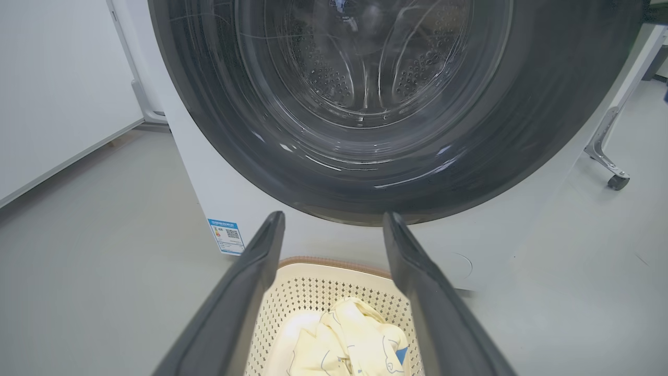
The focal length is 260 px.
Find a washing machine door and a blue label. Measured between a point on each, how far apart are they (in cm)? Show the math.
Washing machine door: at (209, 131), depth ≈ 35.3 cm
Blue label: at (227, 235), depth ≈ 54.0 cm
Gap in the image plane ≈ 19.0 cm
Depth gap = 54.0 - 35.3 = 18.7 cm
Distance = √(gap in the image plane² + depth gap²) = √(19.0² + 18.7²) = 26.7 cm
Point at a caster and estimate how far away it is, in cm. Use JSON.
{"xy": [618, 181], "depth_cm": 82.0}
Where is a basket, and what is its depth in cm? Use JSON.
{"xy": [334, 262], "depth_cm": 43.3}
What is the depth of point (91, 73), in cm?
86.4
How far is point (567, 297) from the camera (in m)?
0.52
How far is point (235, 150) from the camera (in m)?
0.36
